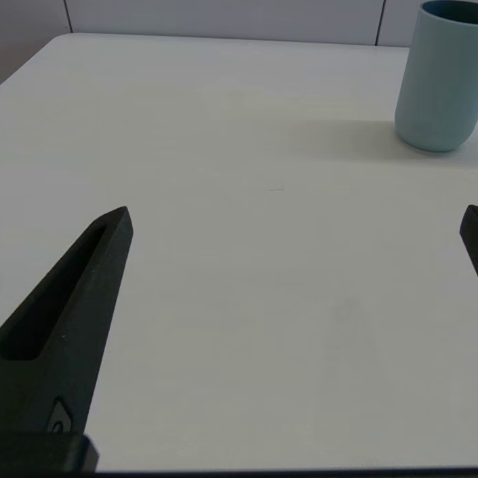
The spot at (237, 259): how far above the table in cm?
approximately 0.0 cm
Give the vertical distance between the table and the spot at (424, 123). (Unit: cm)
approximately 2.6 cm
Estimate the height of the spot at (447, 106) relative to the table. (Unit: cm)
approximately 4.4 cm
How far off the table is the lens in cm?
approximately 18.3 cm
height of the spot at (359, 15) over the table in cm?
approximately 3.6 cm
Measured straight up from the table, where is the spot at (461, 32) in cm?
approximately 9.8 cm
